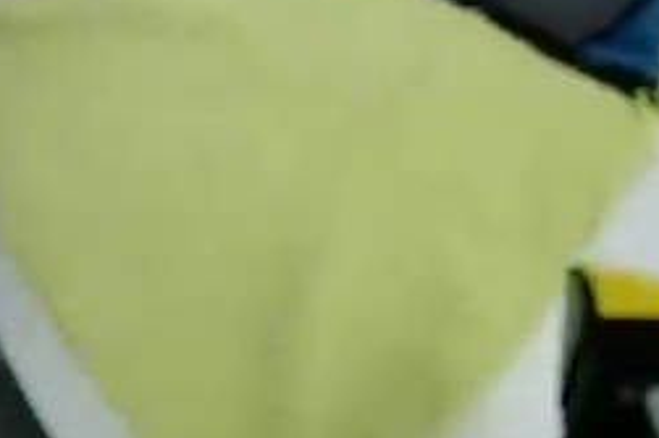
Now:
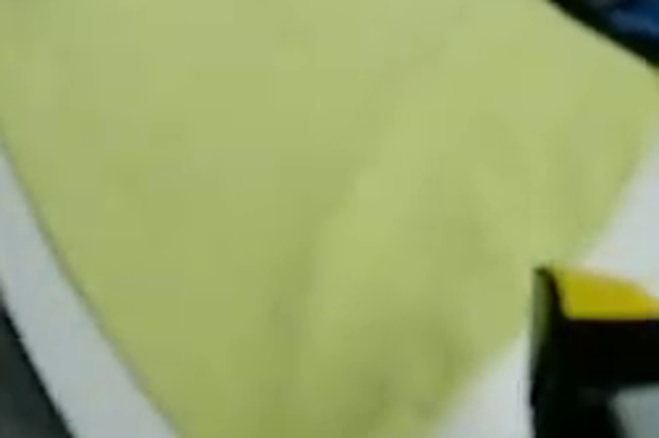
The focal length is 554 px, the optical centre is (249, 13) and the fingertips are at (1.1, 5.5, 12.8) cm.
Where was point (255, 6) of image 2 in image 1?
[230, 66]
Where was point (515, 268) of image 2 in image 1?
[492, 311]
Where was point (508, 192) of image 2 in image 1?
[481, 237]
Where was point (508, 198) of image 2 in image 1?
[480, 241]
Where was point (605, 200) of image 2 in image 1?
[580, 240]
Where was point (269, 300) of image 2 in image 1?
[254, 351]
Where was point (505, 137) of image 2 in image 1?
[477, 182]
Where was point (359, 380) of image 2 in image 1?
[345, 424]
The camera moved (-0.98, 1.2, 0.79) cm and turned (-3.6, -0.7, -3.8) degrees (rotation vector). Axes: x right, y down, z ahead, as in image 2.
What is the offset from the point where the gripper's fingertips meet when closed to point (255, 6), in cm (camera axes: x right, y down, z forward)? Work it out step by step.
Same point in image 1: (230, 66)
Lens distortion: small
Corrected for the turn = (230, 66) rotated by (3.6, 0.7, 3.8) degrees = (235, 30)
Shift in y = 30 - 6 = 24 px
Pixels from centre = 30 - 13 = 17 px
Depth = (focal length × move down - pixels from centre × move ahead) / shift = (554 × 1.2 - 17 × 0.79) / 24 = (664.8 - 13.43) / 24 = 651.37 / 24 = 27.1 cm
Right of the camera = (x - centre x) × depth / focal length = (255 - 249) × 27.1 / 554 = 0.3 cm
Down from the camera = (y - centre y) × depth / focal length = (6 - 13) × 27.1 / 554 = -0.3 cm
Offset = (right, down, depth) - fingertips = (0.3, -0.3, 27.1) - (1.1, 5.5, 12.8) = (-0.8, -5.8, 14.3) cm
Is that point where the fingertips would close? no
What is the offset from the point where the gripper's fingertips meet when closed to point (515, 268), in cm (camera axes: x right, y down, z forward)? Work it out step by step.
Same point in image 1: (492, 311)
Lens distortion: too large to triangulate
Estimated depth ≈ 15.2 cm
Right of the camera ≈ 8.7 cm
Down from the camera ≈ 8.3 cm
Offset = (right, down, depth) - fingertips = (8.7, 8.3, 15.2) - (1.1, 5.5, 12.8) = (7.6, 2.8, 2.4) cm
Is that point where the fingertips would close? no
